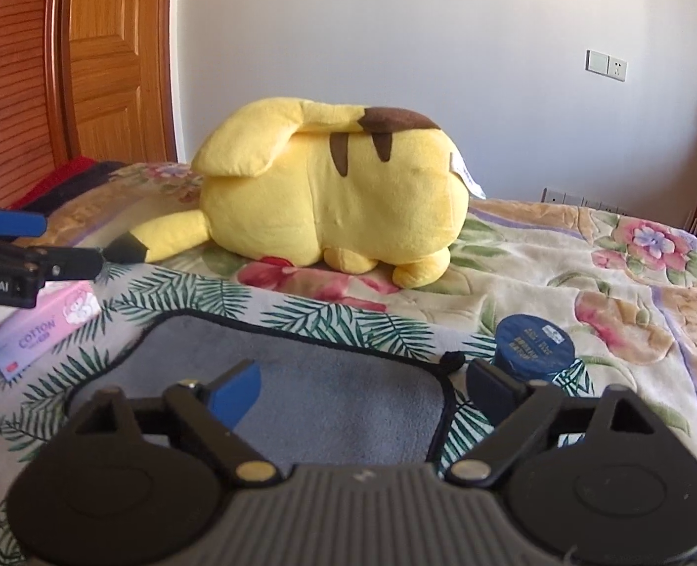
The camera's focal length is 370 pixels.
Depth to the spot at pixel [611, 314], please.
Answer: 40.0 cm
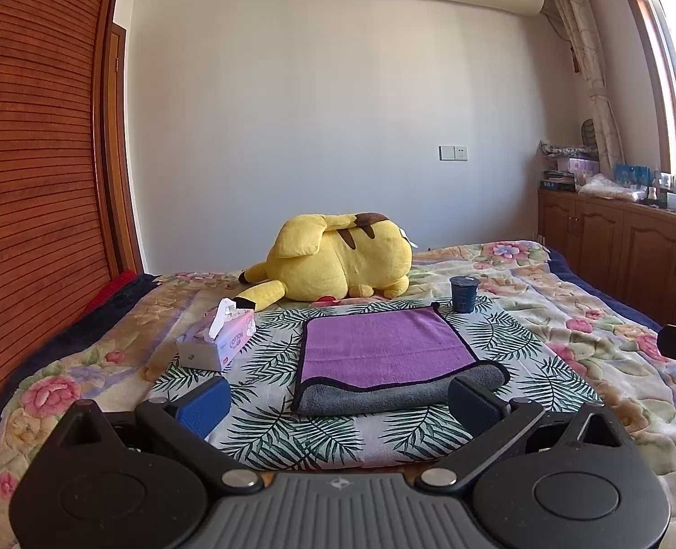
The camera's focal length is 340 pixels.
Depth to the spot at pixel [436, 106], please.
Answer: 167.7 cm
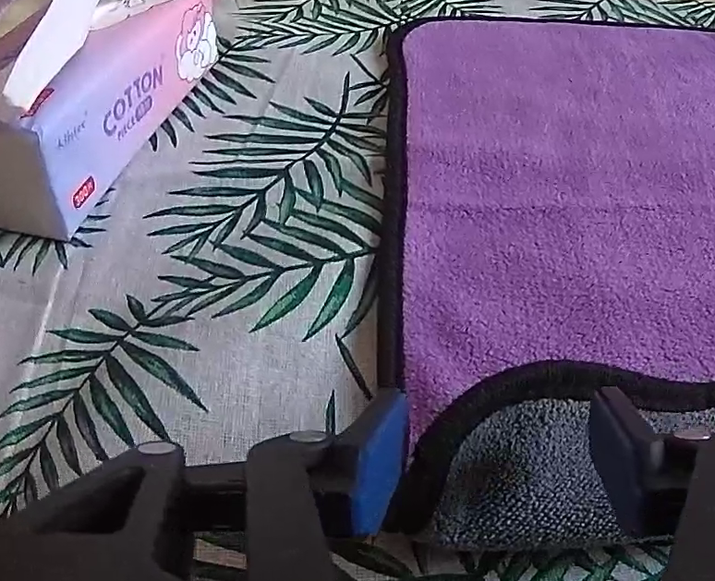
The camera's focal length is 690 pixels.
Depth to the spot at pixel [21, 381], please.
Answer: 21.6 cm
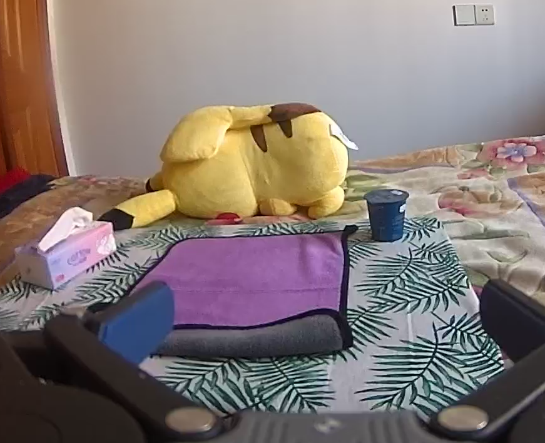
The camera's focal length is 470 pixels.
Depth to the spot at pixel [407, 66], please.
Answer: 169.9 cm
